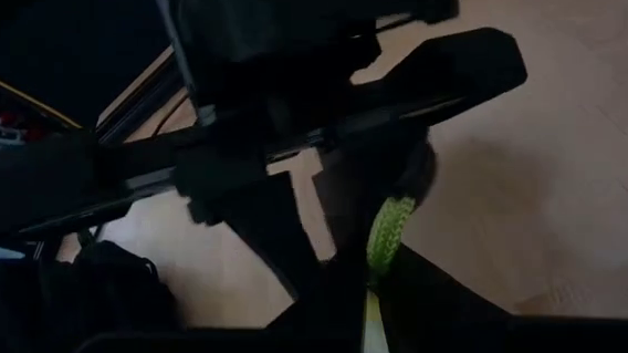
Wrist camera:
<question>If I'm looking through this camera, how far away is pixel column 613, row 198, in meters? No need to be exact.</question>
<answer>Somewhere near 0.14 m.</answer>
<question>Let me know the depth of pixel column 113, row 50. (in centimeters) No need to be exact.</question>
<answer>Roughly 116 cm.</answer>
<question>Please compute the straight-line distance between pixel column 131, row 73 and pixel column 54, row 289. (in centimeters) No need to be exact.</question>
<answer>It comes to 119 cm.</answer>
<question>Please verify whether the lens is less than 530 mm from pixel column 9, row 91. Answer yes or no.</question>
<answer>no</answer>
